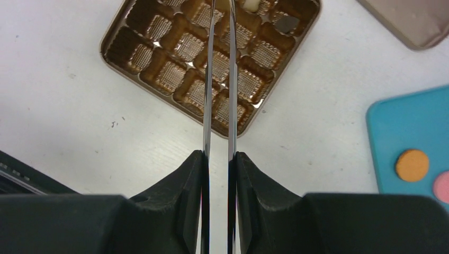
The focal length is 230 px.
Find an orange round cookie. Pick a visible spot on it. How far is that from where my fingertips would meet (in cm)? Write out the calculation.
Where the fingertips would meet: at (218, 154), depth ≈ 14.9 cm
Orange round cookie: at (412, 163), depth ≈ 29.7 cm
Forward = object depth - fingertip depth = 29.7 - 14.9 = 14.8 cm
Right of the fingertips ≈ 25.1 cm
Down from the fingertips ≈ 3.0 cm
Distance = sqrt(forward^2 + right^2 + down^2) = sqrt(14.8^2 + 25.1^2 + 3.0^2) = 29.3 cm
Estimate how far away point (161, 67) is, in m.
0.289
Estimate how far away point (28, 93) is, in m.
0.302
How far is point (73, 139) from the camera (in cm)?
30.7
